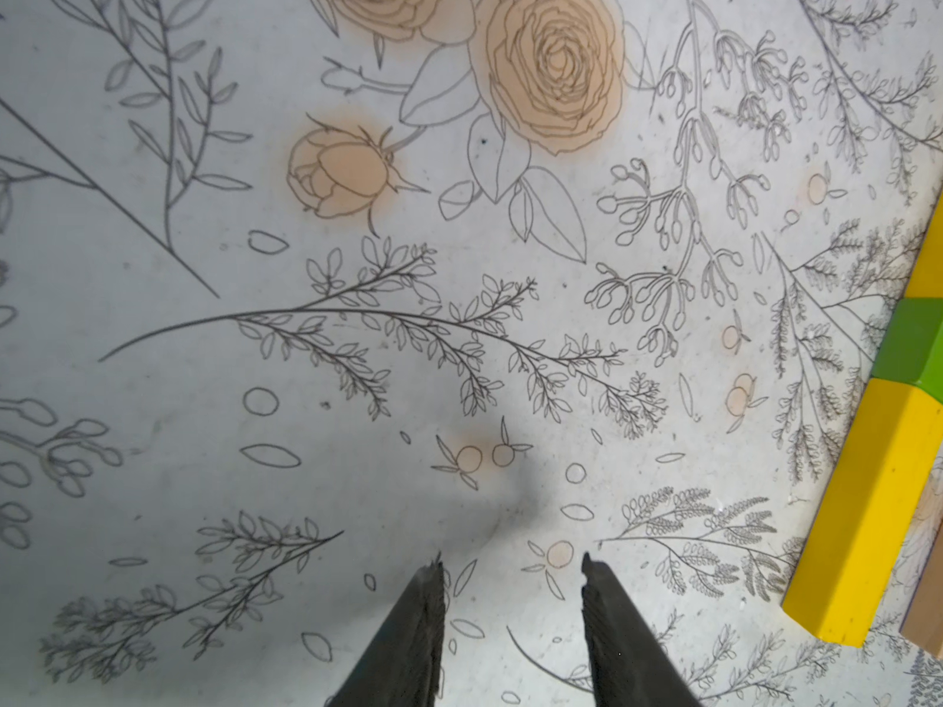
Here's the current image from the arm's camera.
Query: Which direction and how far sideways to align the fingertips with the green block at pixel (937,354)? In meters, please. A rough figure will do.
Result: 0.15 m right
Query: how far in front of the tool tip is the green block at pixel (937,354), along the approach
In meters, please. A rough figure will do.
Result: 0.06 m
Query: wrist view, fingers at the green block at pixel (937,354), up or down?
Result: Up
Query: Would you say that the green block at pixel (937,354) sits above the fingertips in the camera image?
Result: Yes
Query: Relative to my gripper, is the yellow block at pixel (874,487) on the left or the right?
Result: Right
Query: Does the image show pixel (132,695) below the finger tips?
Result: Yes
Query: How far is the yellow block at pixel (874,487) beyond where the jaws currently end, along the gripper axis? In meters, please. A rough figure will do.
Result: 0.04 m
